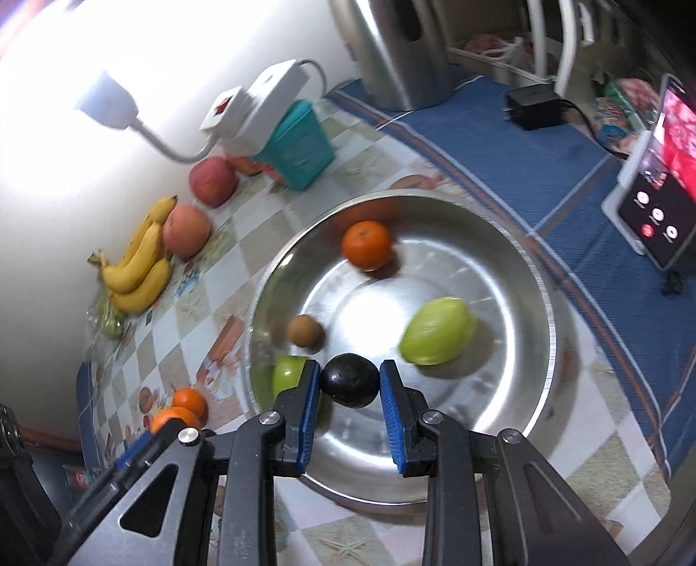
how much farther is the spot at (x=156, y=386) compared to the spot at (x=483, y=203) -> 3.5 in.
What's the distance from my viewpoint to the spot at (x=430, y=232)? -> 8.1 in.
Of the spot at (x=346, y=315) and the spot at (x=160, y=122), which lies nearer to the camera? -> The spot at (x=346, y=315).
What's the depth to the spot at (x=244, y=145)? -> 7.9 in.
